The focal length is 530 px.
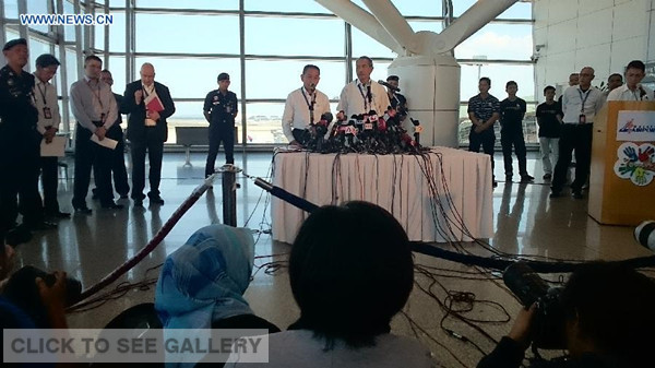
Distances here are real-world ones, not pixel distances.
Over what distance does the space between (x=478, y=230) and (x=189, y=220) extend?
8.63 ft

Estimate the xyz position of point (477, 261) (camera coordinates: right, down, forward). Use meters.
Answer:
(0.72, 0.37, 2.56)

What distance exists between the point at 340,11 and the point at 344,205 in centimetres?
740

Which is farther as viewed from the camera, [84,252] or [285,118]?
[285,118]

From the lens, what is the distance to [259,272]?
3.46 m

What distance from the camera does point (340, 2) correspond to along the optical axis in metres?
7.89

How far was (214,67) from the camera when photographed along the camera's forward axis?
11562mm

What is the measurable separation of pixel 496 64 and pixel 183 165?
24.3 feet

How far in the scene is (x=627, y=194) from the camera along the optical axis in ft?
15.3

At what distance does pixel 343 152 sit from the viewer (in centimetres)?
402

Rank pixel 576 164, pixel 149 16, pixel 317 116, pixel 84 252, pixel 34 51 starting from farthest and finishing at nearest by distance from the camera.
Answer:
pixel 149 16 > pixel 34 51 > pixel 576 164 > pixel 317 116 > pixel 84 252

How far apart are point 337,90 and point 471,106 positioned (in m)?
4.95

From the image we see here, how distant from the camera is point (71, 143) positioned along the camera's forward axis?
1038 centimetres

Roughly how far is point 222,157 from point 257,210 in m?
6.13

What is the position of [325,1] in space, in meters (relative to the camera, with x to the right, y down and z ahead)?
(-0.02, -2.67, 7.81)

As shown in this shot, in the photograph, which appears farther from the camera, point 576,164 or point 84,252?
point 576,164

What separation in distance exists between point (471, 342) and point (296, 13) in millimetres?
10326

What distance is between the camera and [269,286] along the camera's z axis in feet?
10.5

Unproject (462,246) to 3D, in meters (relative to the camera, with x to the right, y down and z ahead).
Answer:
(1.03, 0.47, 4.07)

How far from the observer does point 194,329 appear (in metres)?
1.20

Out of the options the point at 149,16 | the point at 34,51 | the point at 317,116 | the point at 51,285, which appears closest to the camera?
the point at 51,285

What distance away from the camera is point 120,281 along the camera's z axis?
3.25 m

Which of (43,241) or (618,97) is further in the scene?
(618,97)
